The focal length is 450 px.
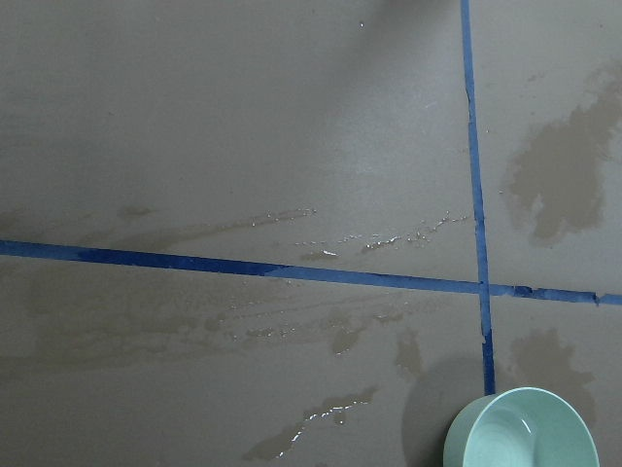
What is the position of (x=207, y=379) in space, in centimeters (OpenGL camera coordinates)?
(-7.3, -10.1, -31.7)

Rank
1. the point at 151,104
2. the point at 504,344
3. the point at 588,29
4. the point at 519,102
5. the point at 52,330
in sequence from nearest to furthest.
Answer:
the point at 52,330 < the point at 151,104 < the point at 504,344 < the point at 519,102 < the point at 588,29

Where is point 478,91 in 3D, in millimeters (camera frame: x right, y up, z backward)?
(165, 142, -446)

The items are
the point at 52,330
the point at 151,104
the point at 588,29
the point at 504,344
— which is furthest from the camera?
the point at 588,29

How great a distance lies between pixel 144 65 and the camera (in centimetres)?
35.5

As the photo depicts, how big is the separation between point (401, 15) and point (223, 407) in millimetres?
387

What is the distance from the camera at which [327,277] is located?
0.359 m

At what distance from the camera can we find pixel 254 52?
38.5 centimetres

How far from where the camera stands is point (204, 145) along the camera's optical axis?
354 mm

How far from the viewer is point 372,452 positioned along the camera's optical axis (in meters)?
0.338

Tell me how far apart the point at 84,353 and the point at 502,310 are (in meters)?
0.334

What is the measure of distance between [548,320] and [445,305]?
0.347 feet

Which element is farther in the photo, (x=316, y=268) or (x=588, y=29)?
(x=588, y=29)

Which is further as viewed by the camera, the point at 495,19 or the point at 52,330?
the point at 495,19

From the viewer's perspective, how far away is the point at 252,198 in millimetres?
356

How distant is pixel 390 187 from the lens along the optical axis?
39.4 centimetres

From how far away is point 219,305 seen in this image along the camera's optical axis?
330 mm

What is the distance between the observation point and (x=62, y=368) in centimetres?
29.3

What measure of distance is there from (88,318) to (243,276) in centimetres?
10.8

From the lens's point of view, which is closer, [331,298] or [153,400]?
[153,400]

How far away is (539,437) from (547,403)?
1.55 inches

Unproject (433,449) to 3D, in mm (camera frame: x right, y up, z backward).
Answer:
(96, -166, -353)

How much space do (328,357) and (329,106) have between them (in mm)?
211
